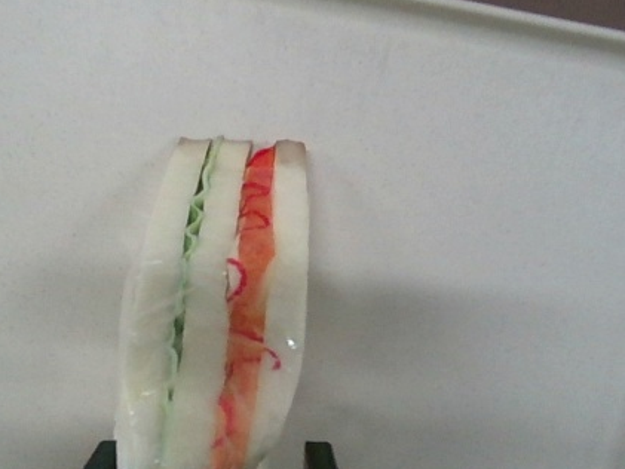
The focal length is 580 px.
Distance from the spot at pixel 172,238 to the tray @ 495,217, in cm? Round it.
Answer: 14
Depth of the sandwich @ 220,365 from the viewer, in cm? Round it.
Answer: 13
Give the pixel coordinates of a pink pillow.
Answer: Not in frame
